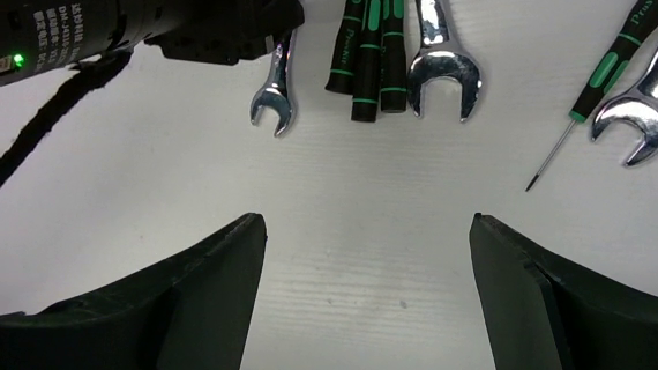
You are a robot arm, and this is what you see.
Relative to the silver open-end wrench at pixel (642, 106), is a rightward gripper move in the camera view a move away from or toward it?
Answer:
toward
Scanning the photo from its left edge to its right, does the centre come after or before the silver open-end wrench at pixel (642, 106)?
Answer:
before
